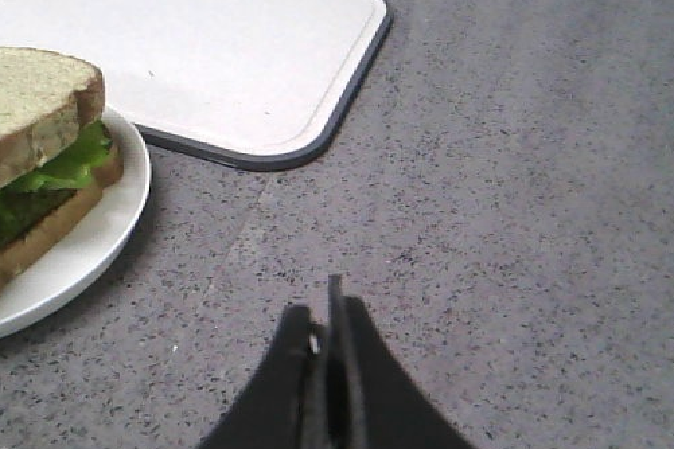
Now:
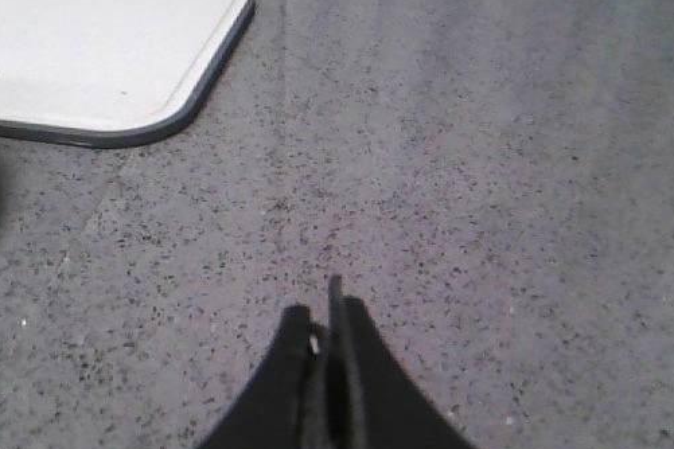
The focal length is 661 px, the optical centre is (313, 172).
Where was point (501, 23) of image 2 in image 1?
[645, 65]
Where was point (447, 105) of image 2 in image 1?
[579, 160]
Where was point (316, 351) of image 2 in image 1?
on the gripper
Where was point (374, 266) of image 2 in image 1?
[492, 339]
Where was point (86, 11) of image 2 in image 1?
[233, 12]
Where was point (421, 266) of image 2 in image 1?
[539, 347]
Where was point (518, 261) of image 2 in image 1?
[637, 355]
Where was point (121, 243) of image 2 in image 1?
[259, 277]
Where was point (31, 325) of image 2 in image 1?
[181, 352]
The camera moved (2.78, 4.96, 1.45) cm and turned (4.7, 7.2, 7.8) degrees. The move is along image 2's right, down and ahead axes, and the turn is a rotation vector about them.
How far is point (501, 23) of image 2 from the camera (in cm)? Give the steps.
Match in image 1: (645, 65)
Lens distortion: small
Without the rotation = (645, 65) rotated by (-4.7, -7.2, -7.8) degrees = (531, 88)
Shift in y = 88 − 23 = 65 px
Pixels from centre = 88 − 172 = -84 px
Depth = (focal length × move down − pixels from centre × move ahead) / shift = (661 × 4.96 − (-84) × 1.45) / 65 = (3278.56 − (-121.8)) / 65 = 3400.36 / 65 = 52.3 cm
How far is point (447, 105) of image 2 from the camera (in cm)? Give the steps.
Match in image 1: (579, 160)
Lens distortion: small
Without the rotation = (579, 160) rotated by (-4.7, -7.2, -7.8) degrees = (487, 185)
Shift in y = 185 − 105 = 80 px
Pixels from centre = 185 − 172 = 13 px
Depth = (focal length × move down − pixels from centre × move ahead) / shift = (661 × 4.96 − 13 × 1.45) / 80 = (3278.56 − 18.85) / 80 = 3259.71 / 80 = 40.7 cm
